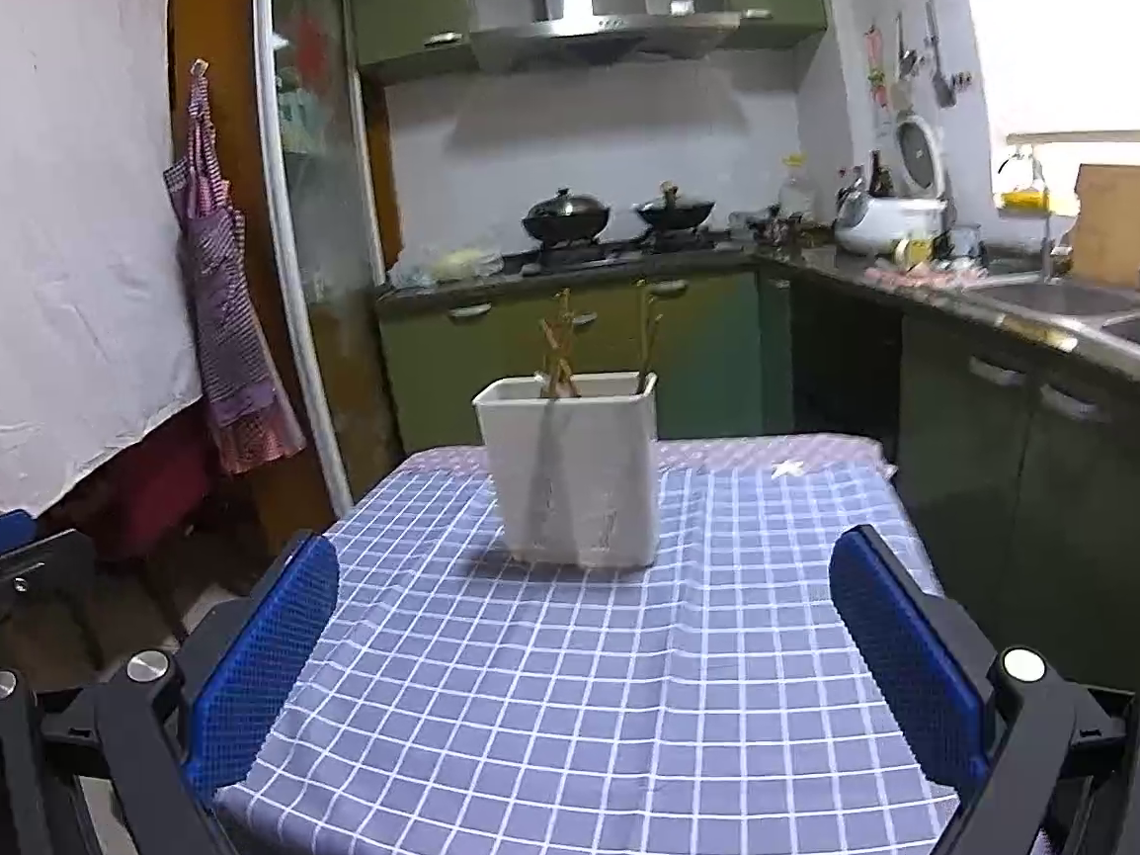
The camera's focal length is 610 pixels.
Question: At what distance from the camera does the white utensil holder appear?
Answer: About 48.9 centimeters

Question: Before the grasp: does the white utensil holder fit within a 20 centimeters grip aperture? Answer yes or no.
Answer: Yes

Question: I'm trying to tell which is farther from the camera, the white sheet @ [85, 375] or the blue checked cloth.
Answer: The white sheet

